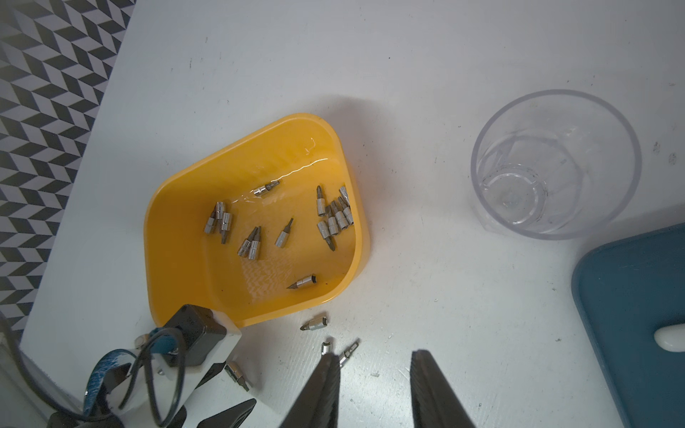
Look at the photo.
Prompt: What depth would a depth sensor at the camera report for the spot at (462, 400)? No need to be exact. Tell me briefly.
Response: 21 cm or so.

Prompt: I want the one farther from the camera, the spot at (524, 300) or the spot at (229, 131). Tell me briefly.
Response: The spot at (229, 131) is the more distant one.

Prompt: The spot at (279, 202) and the spot at (462, 400): distance? No need to be exact. Tell me briefly.
Response: That's roughly 26 cm.

Prompt: Please compute the straight-line distance between the spot at (359, 167) and the spot at (229, 131). No need to be exact. Tell me briefly.
Response: ~20 cm

Prompt: Can you tell me which is farther away, the spot at (106, 407) or the spot at (137, 229)? Tell me briefly.
Response: My answer is the spot at (137, 229).

